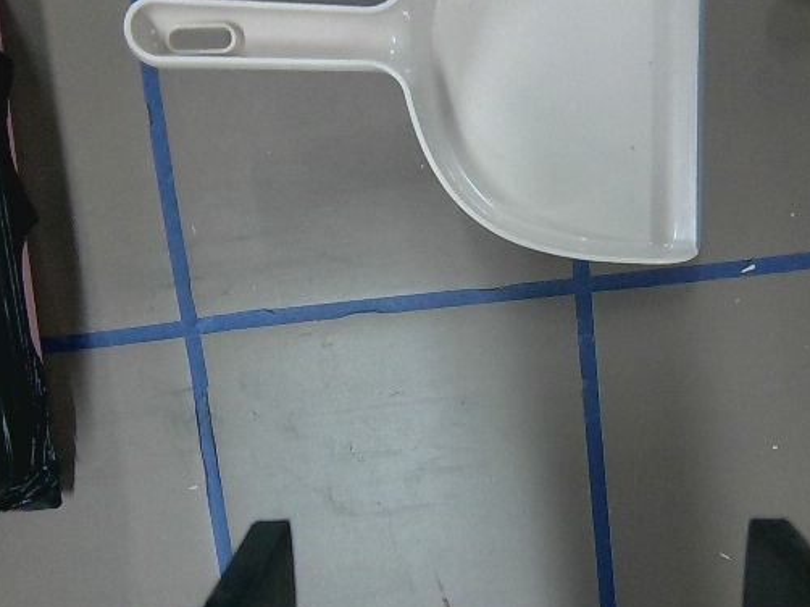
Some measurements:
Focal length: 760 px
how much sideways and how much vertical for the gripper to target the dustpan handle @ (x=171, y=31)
Left by 15.4 cm, up by 14.1 cm.
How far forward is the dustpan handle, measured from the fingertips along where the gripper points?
22.3 cm.
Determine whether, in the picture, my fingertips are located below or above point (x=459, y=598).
Above.
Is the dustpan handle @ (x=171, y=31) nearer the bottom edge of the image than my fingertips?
No.
